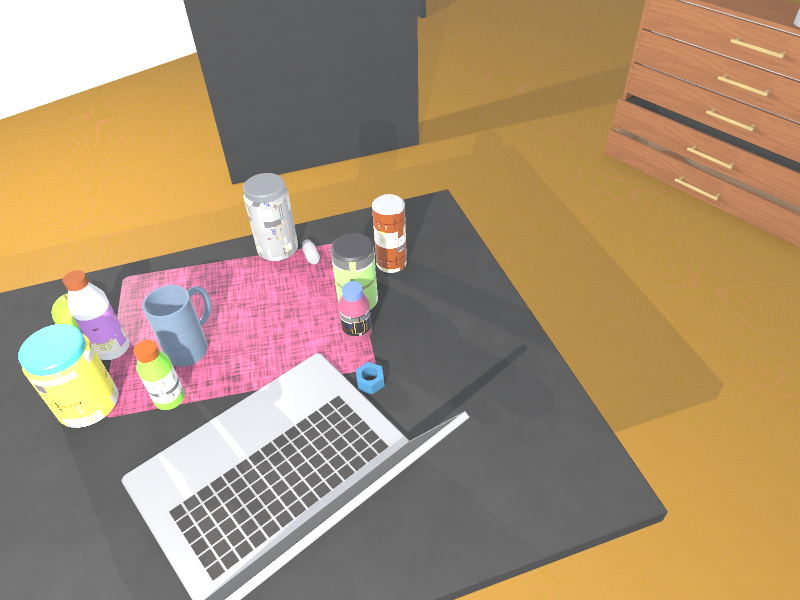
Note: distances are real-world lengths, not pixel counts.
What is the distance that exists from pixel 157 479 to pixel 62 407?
0.17 m

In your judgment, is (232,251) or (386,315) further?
(232,251)

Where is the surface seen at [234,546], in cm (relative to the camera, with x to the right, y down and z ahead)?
(-19.7, 29.3, 74.8)

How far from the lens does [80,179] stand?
248.4cm

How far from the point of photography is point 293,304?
1.04m

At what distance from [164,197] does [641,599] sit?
203.0 centimetres

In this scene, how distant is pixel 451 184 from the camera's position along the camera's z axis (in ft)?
7.82

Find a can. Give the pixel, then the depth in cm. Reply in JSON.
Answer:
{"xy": [389, 232], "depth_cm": 102.2}

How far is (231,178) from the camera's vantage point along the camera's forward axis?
240.4cm

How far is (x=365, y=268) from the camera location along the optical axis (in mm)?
957

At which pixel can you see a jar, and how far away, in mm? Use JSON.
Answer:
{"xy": [68, 375], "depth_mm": 812}

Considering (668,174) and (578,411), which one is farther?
(668,174)

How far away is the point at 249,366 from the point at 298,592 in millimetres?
350

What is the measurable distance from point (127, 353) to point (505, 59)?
8.705ft

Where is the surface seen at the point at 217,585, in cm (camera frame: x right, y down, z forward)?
(-20.8, 32.5, 71.6)

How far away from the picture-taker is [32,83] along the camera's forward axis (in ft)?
9.35

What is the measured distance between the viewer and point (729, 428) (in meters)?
1.60

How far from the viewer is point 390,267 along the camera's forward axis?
1.08 m

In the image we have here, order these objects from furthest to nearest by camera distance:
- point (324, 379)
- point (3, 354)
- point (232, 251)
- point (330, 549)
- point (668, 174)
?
point (668, 174), point (232, 251), point (3, 354), point (324, 379), point (330, 549)
